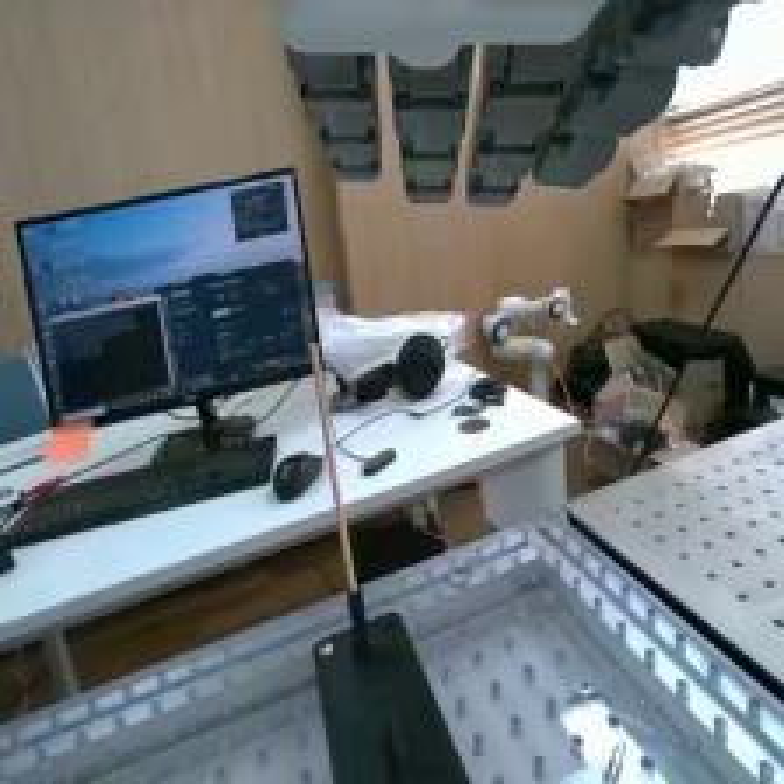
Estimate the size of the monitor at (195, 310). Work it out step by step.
Actual span ≈ 54.9 cm
Endpoints: (35, 340), (310, 290)
Apparent span = √((310 - 35)² + (340 - 290)²) = 280 px
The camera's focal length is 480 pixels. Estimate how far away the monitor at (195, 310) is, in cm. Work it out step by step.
Depth = focal length · actual span / apparent span = 480 · 54.9 / 280 = 94.1 cm
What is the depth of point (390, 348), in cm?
116.0
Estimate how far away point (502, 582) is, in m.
0.402
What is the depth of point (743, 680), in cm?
28.7
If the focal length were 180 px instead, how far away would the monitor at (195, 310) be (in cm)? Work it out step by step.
Depth = focal length · actual span / apparent span = 180 · 54.9 / 280 = 35.3 cm
